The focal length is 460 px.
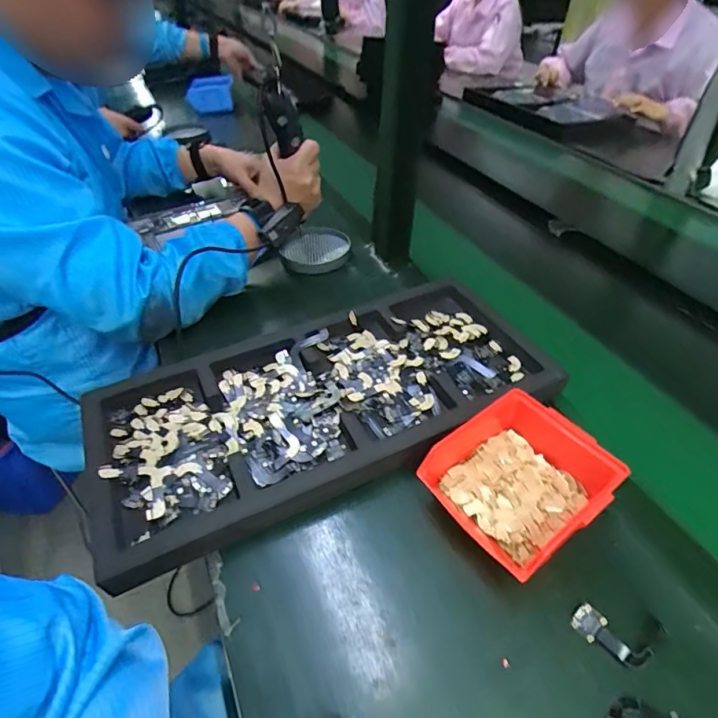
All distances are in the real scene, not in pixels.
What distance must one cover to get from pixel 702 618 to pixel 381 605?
25.1 centimetres

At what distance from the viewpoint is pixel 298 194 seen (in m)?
0.643

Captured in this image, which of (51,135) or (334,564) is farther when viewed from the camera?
(51,135)

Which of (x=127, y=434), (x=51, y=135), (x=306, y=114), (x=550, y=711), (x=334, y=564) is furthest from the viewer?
(x=306, y=114)

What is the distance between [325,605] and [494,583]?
14.0cm

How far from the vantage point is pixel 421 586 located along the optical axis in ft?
1.223

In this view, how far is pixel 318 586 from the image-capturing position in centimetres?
37.6

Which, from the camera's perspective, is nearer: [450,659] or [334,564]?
[450,659]

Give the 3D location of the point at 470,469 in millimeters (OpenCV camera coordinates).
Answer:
(107, 106, 437)

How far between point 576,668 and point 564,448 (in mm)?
170

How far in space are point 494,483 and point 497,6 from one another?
1716 mm

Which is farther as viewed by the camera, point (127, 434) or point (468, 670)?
point (127, 434)

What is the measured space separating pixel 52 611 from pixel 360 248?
2.008ft

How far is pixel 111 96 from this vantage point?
1.303 m

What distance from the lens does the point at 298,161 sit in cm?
63.8

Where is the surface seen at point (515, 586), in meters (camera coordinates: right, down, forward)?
(0.129, 0.186, 0.374)

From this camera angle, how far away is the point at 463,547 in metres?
0.394

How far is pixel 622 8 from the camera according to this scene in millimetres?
1177

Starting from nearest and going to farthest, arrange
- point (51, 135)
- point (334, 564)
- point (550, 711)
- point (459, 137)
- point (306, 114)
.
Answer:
point (550, 711)
point (334, 564)
point (51, 135)
point (306, 114)
point (459, 137)

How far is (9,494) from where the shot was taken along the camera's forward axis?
113.7cm

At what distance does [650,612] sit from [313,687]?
10.47 inches

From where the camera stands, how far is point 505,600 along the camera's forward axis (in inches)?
14.48

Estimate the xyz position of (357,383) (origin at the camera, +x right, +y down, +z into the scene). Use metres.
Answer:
(-0.002, 0.027, 0.517)
